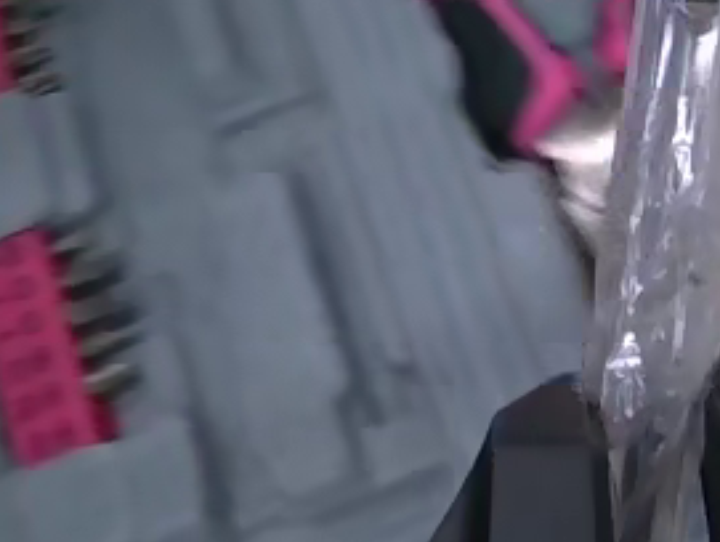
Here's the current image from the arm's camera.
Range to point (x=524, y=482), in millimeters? 73
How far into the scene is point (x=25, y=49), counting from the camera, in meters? 0.236
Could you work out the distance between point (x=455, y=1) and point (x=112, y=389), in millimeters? 99
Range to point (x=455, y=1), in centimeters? 20.6
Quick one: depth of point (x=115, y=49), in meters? 0.234
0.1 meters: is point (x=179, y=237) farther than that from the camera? yep
